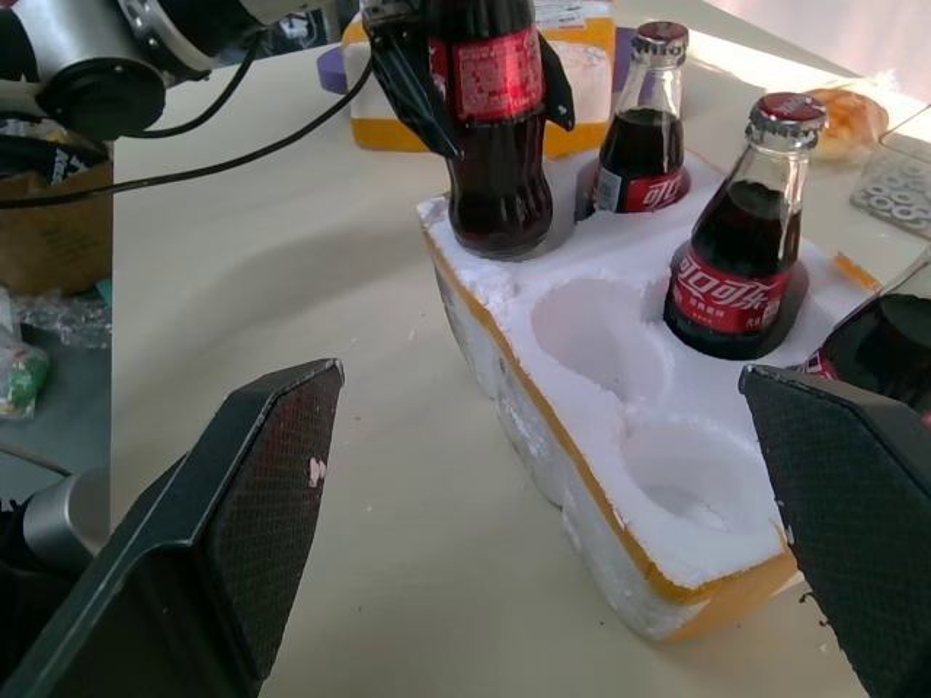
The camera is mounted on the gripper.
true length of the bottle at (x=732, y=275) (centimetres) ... 11
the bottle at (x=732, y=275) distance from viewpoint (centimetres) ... 24
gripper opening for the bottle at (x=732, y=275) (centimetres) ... 4
